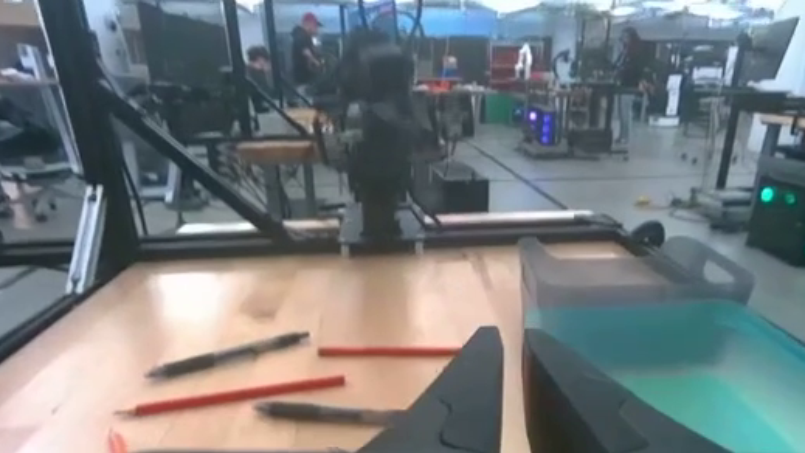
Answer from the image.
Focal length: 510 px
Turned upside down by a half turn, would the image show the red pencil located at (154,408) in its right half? yes
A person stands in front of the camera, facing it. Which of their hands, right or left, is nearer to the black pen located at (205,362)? right
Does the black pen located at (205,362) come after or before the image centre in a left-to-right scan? before
